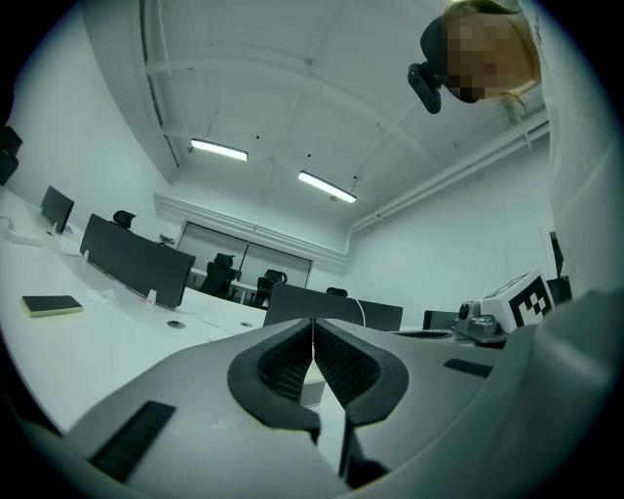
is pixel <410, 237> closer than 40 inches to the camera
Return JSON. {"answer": false}
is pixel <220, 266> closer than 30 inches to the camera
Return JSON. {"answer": false}
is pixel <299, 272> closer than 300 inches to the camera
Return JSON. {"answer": true}
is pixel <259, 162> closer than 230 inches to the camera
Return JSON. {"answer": true}
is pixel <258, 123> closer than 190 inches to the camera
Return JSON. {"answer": true}
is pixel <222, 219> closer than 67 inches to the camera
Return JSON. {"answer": false}
